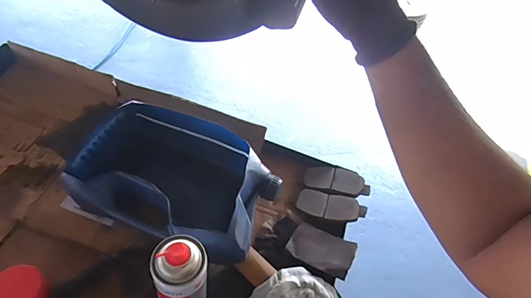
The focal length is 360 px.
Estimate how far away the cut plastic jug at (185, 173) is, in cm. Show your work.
Edges: (67, 164), (252, 242)
Physical span ~ 35.1 cm
Span in the image = sqrt((252 - 67)**2 + (242 - 164)**2) = 201 px
Distance from the camera = focal length * physical span / span in the image = 360 * 35.1 / 201 = 62.9 cm
